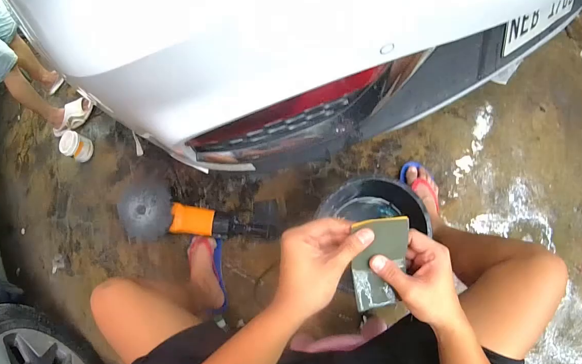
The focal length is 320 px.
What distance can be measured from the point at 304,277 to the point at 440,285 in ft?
0.532

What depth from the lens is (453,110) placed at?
0.908 m

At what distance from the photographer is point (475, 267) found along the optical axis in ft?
1.714

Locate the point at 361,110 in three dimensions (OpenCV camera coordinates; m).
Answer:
(0.103, -0.108, 0.453)

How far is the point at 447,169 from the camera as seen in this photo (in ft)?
2.861

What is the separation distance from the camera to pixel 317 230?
0.355 metres

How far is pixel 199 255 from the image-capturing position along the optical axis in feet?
2.788

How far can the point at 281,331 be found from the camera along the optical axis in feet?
1.081

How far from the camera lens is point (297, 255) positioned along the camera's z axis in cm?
34.2

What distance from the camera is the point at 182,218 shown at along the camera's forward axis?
85.2 cm

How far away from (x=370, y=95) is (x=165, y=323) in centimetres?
46.1

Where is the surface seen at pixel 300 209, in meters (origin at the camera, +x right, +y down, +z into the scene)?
(0.027, 0.080, 0.919)

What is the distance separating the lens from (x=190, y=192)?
994mm

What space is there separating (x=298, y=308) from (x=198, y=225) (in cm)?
58.6

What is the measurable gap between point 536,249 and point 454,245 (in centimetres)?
23.0

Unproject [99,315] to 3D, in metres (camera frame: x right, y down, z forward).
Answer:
(-0.313, 0.204, 0.404)

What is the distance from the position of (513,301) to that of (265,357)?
0.360 metres
